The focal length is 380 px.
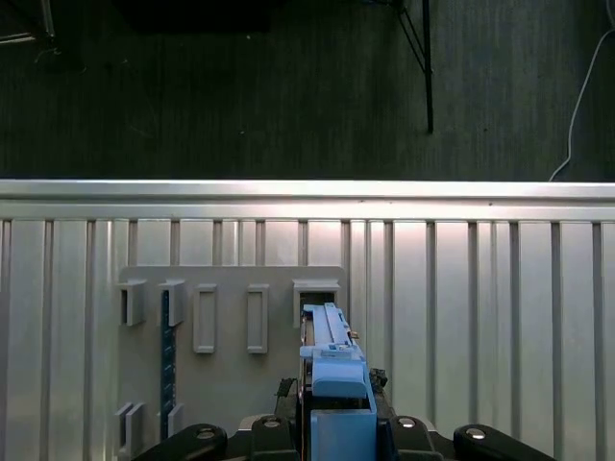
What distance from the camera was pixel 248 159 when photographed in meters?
1.172

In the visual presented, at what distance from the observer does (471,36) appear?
121.2 cm

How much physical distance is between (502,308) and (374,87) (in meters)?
0.991

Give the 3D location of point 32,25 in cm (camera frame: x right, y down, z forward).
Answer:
(-70.4, -54.1, 96.9)

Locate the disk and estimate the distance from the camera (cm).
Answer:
(330, 361), 13.9 cm

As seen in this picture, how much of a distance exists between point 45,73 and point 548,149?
160.2 centimetres

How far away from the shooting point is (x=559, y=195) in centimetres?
35.7

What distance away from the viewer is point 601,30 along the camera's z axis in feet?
4.052

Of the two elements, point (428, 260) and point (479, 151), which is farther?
point (479, 151)

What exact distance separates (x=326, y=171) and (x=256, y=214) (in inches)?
33.30

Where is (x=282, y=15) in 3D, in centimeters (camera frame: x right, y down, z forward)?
(-7.3, -69.4, 119.1)

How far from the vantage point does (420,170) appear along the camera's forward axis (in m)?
1.182

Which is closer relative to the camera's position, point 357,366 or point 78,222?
point 357,366

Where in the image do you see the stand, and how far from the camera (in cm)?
[231, 384], 34.0 cm

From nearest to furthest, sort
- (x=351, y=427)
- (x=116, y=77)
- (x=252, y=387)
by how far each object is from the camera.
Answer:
1. (x=351, y=427)
2. (x=252, y=387)
3. (x=116, y=77)

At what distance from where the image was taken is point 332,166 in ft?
3.855

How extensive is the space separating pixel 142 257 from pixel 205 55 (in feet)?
3.373

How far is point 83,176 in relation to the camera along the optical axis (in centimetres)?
116.8

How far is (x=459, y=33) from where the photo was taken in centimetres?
121.0
